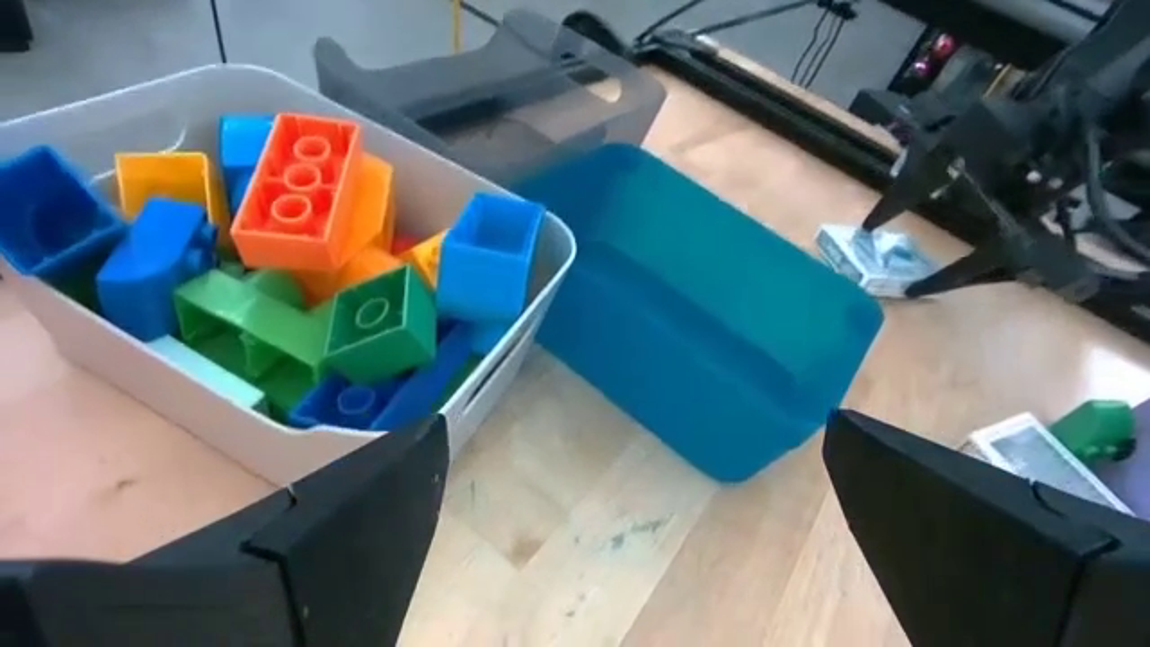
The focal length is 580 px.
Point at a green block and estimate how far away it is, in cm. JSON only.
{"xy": [1096, 428], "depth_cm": 33.9}
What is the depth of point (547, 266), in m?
0.26
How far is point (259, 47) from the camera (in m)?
2.11
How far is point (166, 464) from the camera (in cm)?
21.9
